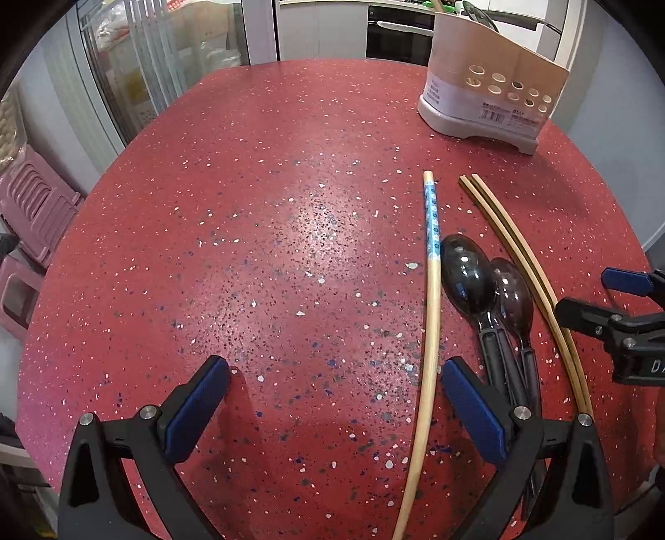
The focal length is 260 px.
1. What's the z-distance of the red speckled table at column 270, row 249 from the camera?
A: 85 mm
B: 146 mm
B: 146 mm
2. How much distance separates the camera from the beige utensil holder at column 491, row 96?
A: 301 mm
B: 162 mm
B: 162 mm
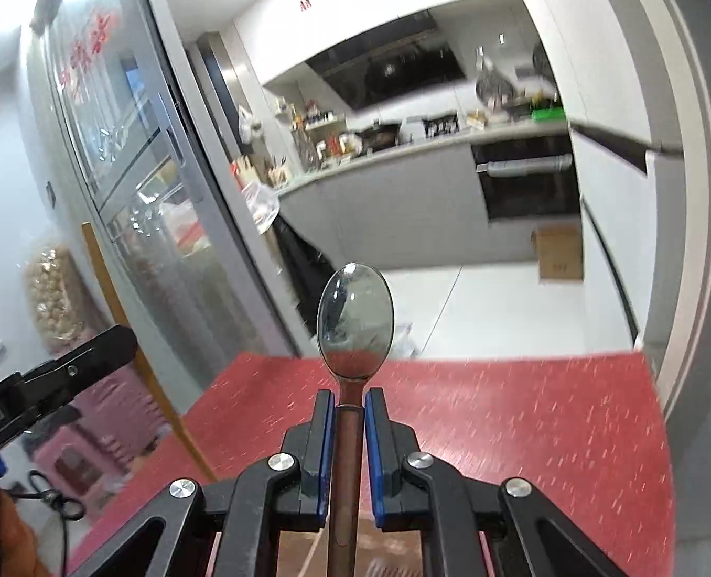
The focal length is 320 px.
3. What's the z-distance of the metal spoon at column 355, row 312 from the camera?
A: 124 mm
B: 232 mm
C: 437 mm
A: 124 mm
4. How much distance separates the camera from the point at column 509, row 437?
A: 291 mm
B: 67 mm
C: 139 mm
A: 291 mm
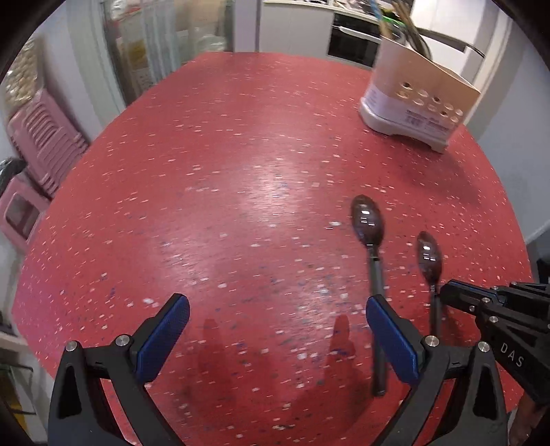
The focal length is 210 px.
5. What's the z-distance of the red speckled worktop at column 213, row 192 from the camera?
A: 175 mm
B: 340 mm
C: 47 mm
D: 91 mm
A: 175 mm
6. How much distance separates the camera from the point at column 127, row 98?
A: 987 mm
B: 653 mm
B: 653 mm
